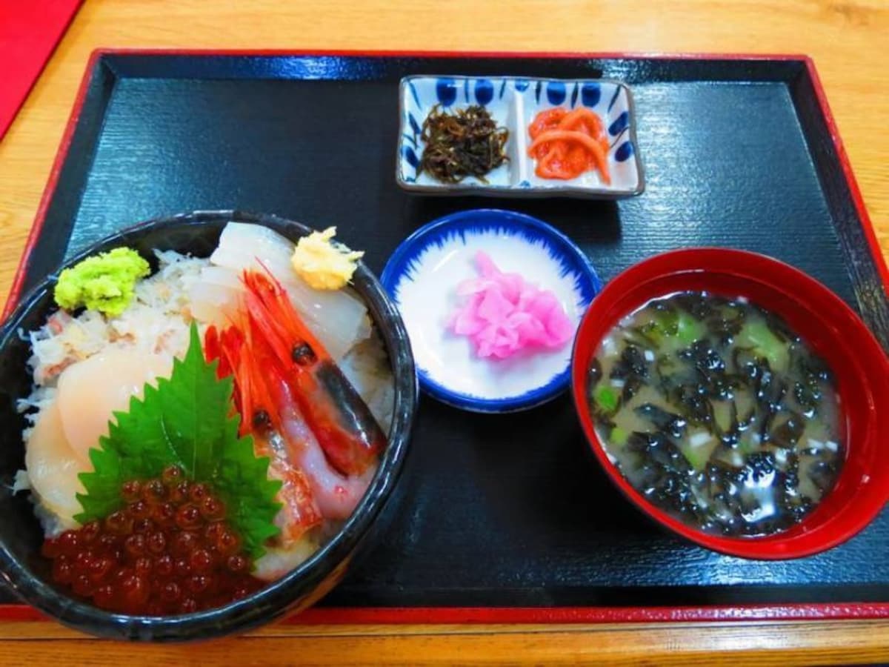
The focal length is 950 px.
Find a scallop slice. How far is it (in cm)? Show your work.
Location: (54, 467)
Endpoints: (43, 409), (67, 528)
Apparent span = √((67 − 43)² + (528 − 409)²) = 121 px
Actual span ≈ 4.6 cm
Distance from the camera = focal length × actual span / apparent span = 950 × 4.6 / 121 = 36.1 cm
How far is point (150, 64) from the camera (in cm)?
52.7
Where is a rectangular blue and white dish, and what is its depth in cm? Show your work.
Location: (516, 120)
Endpoints: (399, 124), (637, 143)
Apparent span = √((637 − 399)² + (143 − 124)²) = 239 px
Actual span ≈ 12.7 cm
Distance from the camera = focal length × actual span / apparent span = 950 × 12.7 / 239 = 50.5 cm
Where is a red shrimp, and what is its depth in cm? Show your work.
Location: (265, 431)
Endpoints: (213, 326), (304, 533)
Apparent span = √((304 − 213)² + (533 − 326)²) = 226 px
Actual span ≈ 8.8 cm
Distance from the camera = focal length × actual span / apparent span = 950 × 8.8 / 226 = 37.0 cm
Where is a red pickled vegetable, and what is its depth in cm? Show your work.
Location: (568, 144)
Endpoints: (528, 130), (607, 156)
Apparent span = √((607 − 528)² + (156 − 130)²) = 83 px
Actual span ≈ 4.4 cm
Distance from the camera = focal length × actual span / apparent span = 950 × 4.4 / 83 = 50.4 cm
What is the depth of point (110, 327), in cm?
39.8
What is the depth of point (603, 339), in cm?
40.3
